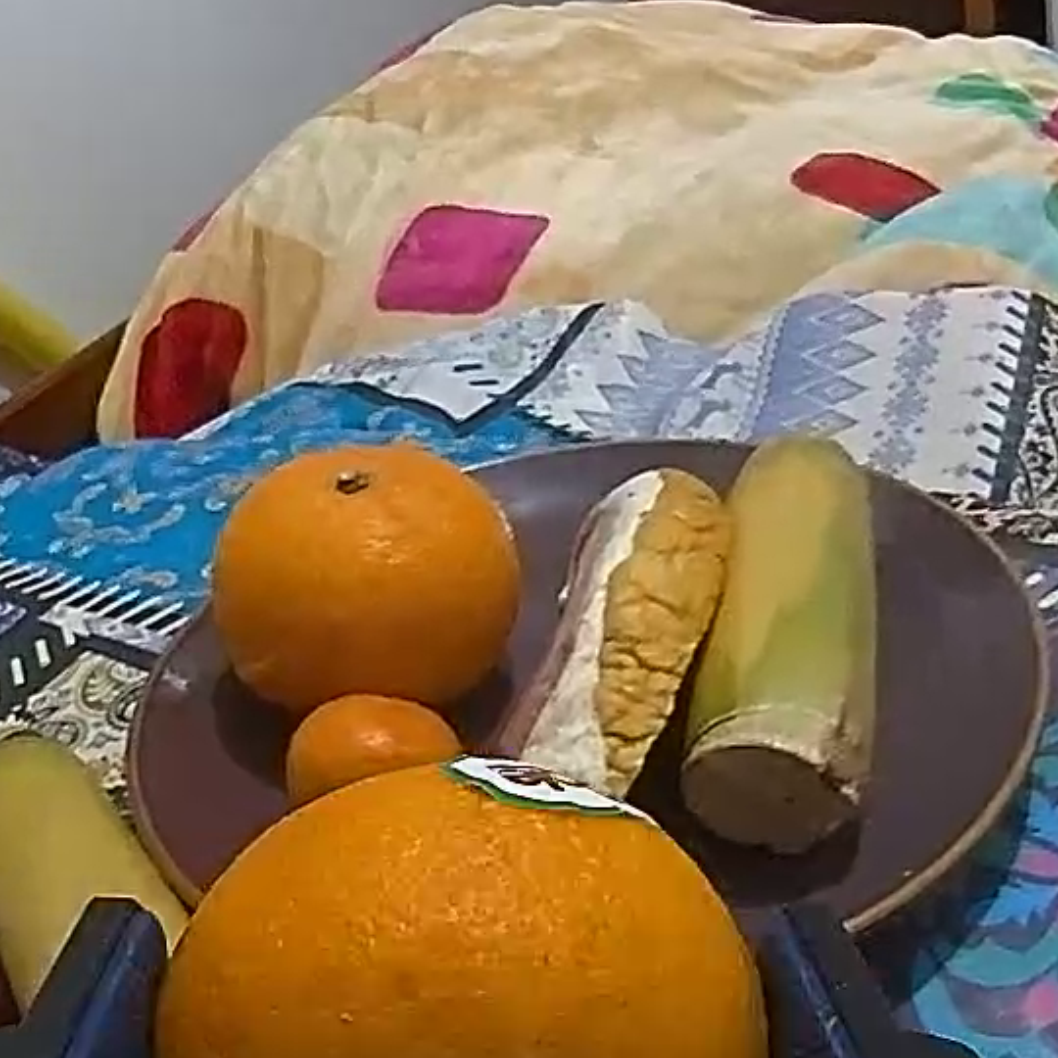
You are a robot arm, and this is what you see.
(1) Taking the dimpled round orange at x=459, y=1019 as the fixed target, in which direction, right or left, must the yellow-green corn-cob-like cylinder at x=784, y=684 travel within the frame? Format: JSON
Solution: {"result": "left"}
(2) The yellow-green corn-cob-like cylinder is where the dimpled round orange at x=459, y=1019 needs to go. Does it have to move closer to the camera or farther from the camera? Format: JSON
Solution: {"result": "farther"}
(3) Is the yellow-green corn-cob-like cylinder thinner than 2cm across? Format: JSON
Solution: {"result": false}
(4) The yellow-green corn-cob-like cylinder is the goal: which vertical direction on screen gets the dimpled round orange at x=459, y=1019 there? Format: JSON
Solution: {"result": "up"}
